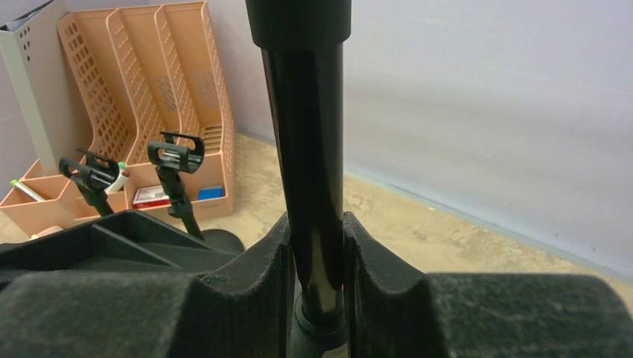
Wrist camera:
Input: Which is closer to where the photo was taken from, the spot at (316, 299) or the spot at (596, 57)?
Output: the spot at (316, 299)
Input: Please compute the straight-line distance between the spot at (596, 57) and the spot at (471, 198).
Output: about 25.6 centimetres
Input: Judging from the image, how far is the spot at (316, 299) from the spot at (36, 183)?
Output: about 60.7 centimetres
